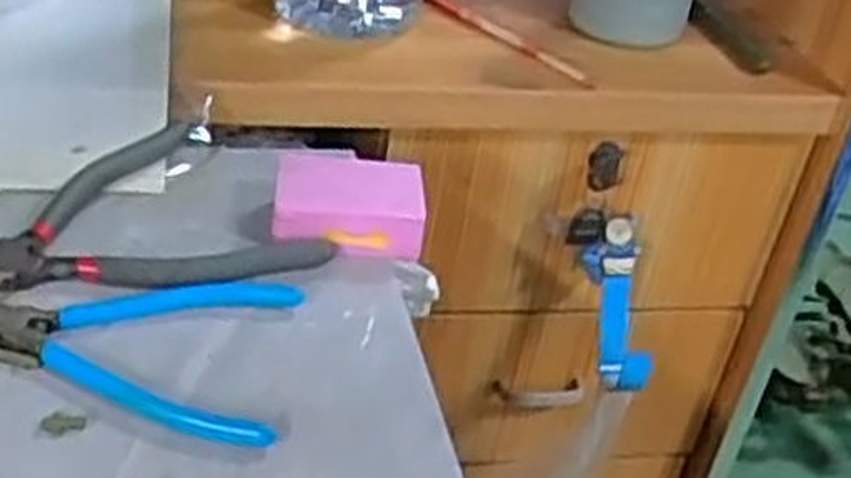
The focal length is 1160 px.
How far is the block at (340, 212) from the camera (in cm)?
57.5
